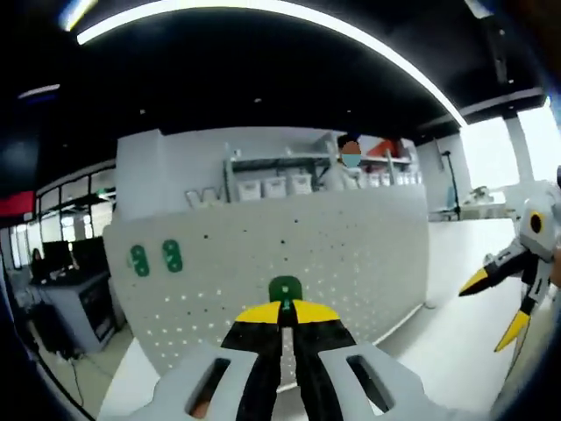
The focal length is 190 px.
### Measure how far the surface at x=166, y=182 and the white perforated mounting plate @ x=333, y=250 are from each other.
Around 2622 mm.

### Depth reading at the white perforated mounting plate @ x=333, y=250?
Around 291 mm.

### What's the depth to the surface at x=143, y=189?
Around 1997 mm.

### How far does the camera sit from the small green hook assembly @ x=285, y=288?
Around 123 mm.

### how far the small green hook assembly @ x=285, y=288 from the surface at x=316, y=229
Around 167 mm.

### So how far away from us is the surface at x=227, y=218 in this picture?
Around 236 mm.

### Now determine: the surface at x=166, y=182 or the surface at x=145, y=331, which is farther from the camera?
The surface at x=166, y=182.

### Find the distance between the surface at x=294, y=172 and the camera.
Around 2969 mm.

